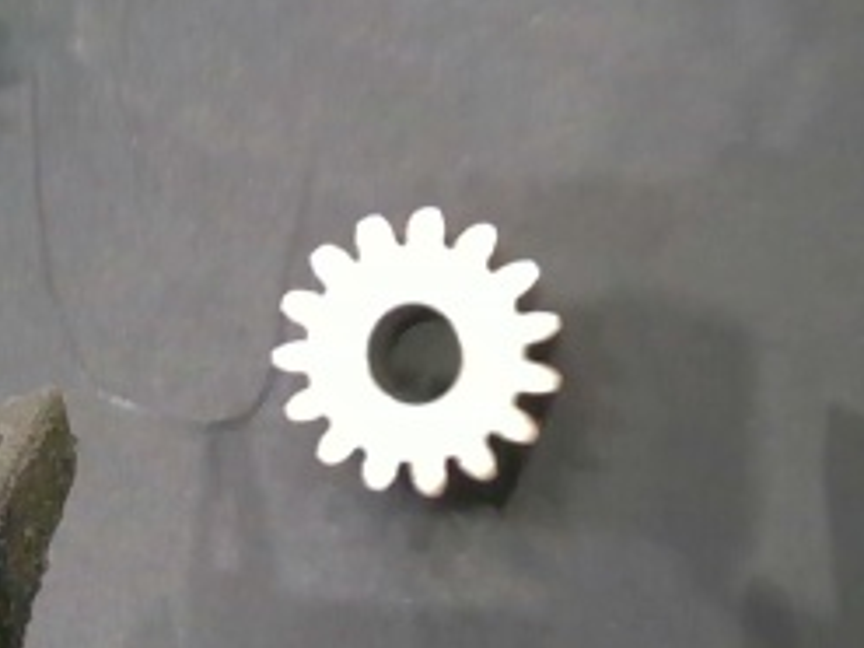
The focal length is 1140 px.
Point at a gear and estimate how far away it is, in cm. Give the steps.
Pixel: (414, 278)
Edges: (383, 218), (450, 469)
Apparent span = √((450 − 383)² + (469 − 218)²) = 260 px
True span ≈ 3.7 cm
Depth = focal length × true span ÷ apparent span = 1140 × 3.7 ÷ 260 = 16.2 cm
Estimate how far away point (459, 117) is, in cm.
18.6
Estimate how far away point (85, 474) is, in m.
0.202
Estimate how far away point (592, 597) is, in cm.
19.1
